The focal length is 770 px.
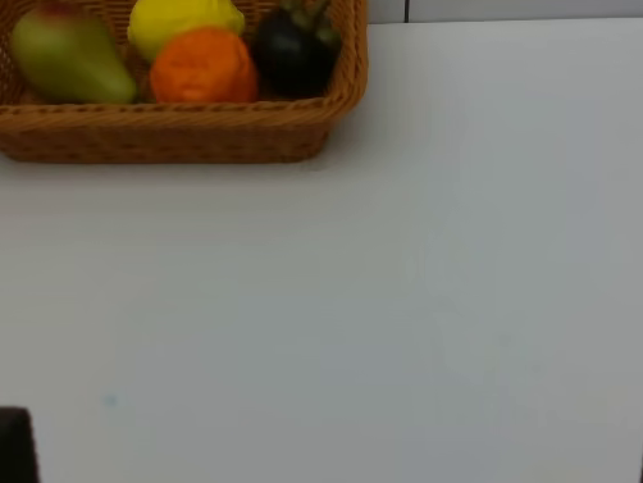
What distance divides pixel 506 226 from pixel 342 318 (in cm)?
12.8

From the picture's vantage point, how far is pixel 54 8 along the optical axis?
0.554m

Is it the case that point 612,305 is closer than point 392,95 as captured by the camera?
Yes

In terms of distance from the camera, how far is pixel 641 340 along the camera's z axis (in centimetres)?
43.3

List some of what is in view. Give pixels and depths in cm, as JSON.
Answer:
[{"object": "tan basket", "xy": [154, 133], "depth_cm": 51.2}]

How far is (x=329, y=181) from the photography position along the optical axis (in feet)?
1.754

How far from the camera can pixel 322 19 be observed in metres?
0.553

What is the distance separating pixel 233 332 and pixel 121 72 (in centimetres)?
23.2

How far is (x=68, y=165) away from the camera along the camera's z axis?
1.821ft

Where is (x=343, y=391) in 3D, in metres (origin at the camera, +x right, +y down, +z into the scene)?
(0.012, 0.081, 0.417)

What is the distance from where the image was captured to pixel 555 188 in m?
0.520

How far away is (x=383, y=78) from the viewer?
61.4cm

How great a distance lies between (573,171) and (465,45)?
167 mm

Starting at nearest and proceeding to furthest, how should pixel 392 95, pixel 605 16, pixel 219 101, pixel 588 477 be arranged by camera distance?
pixel 588 477 → pixel 219 101 → pixel 392 95 → pixel 605 16

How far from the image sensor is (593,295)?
45.6 centimetres

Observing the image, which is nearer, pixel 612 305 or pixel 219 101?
pixel 612 305

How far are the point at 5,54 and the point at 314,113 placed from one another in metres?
0.271

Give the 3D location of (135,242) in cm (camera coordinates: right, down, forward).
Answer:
(-12.1, 0.1, 50.1)
